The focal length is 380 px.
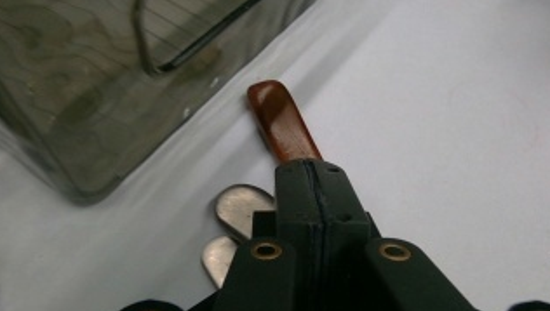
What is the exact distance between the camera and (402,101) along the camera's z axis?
0.16m

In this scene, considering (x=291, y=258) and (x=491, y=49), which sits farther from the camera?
(x=491, y=49)

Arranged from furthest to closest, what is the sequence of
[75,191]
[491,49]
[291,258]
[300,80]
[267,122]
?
[491,49] > [300,80] > [267,122] > [75,191] > [291,258]

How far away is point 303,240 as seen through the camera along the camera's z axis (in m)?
0.08

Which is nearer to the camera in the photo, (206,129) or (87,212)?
(87,212)

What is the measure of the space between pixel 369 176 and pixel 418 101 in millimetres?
46

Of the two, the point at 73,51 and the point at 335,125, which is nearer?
the point at 73,51

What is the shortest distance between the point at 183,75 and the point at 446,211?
0.10m

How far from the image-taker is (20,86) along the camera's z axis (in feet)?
0.25

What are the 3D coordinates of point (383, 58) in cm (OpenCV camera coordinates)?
(4.9, -4.4, 17.2)

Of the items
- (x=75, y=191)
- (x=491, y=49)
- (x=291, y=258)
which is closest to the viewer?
(x=291, y=258)

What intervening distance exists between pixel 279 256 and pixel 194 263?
5.5 cm

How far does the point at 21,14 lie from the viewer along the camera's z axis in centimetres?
6.7

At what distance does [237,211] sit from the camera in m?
0.12

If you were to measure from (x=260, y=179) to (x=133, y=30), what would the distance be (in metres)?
0.06

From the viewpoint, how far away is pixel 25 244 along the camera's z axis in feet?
0.37

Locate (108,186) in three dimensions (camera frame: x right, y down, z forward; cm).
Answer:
(-5.3, 1.0, 12.1)

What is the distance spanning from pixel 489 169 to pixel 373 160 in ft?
0.15

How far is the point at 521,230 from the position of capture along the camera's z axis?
0.13 metres

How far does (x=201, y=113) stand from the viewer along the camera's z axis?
0.14 meters

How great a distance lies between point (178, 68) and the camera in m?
0.12

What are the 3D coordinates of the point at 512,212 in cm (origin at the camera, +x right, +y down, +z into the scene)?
(8.7, 2.1, 13.8)

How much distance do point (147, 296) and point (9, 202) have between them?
0.05 meters
